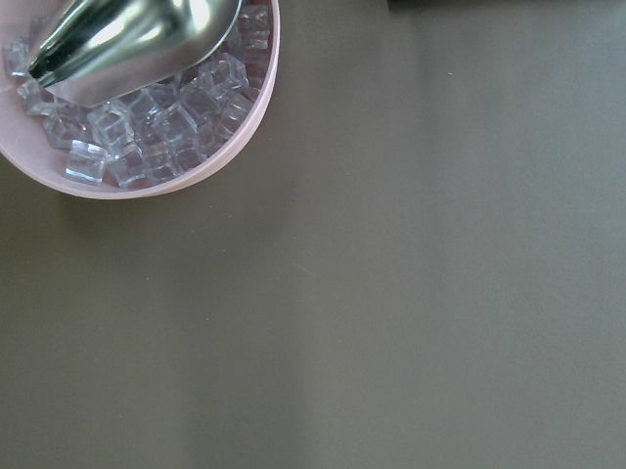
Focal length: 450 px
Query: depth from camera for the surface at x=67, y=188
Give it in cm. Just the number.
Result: 28.0
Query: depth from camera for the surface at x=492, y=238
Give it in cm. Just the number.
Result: 34.5
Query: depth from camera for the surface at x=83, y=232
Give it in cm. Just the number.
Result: 36.9
